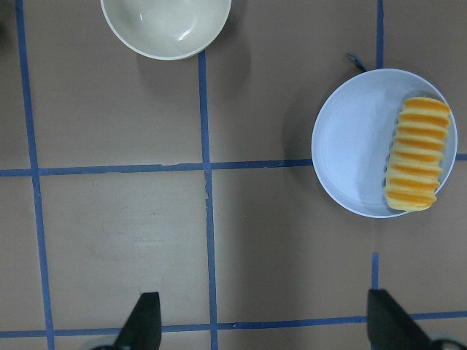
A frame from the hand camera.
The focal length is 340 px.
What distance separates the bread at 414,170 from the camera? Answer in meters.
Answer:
0.435 m
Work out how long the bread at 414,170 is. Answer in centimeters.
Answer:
14.9 cm
